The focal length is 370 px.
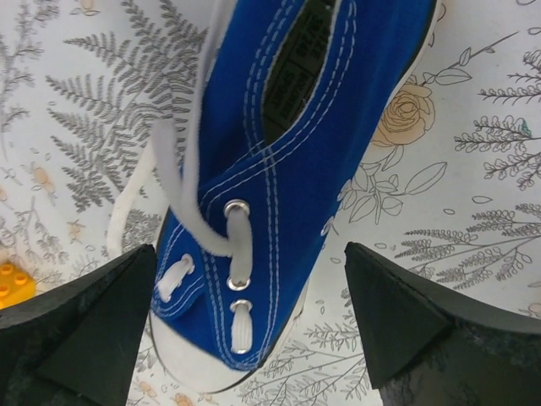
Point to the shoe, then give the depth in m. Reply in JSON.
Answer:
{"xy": [296, 161], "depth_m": 0.120}

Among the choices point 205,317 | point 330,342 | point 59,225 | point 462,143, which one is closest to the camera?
point 462,143

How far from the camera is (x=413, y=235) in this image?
17.3 centimetres

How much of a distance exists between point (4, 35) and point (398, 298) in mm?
256

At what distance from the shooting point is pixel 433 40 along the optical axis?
14.1cm

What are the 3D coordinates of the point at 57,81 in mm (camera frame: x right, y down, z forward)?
(-127, -72, 210)

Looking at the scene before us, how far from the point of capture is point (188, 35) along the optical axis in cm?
17.2

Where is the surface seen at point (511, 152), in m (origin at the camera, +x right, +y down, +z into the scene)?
(0.094, -0.020, 0.147)

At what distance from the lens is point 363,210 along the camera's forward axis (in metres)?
0.18

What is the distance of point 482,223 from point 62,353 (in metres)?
0.16

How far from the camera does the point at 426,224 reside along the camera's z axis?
0.17 m

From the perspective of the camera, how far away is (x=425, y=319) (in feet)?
0.27

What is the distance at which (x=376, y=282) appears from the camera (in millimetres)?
114

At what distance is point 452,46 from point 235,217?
10.3 centimetres

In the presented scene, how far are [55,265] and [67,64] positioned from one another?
0.527 ft

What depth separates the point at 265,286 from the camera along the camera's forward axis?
15.0 cm

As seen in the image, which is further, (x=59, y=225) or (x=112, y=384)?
(x=59, y=225)

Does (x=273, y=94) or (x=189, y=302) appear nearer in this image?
(x=273, y=94)
